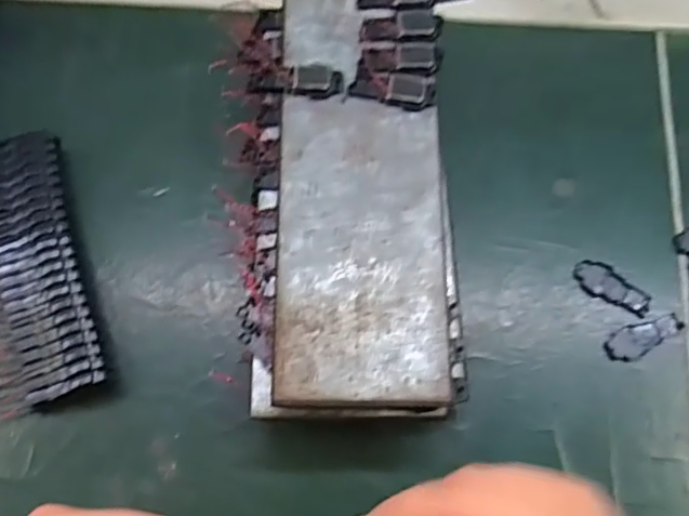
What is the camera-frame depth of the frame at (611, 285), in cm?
30.2
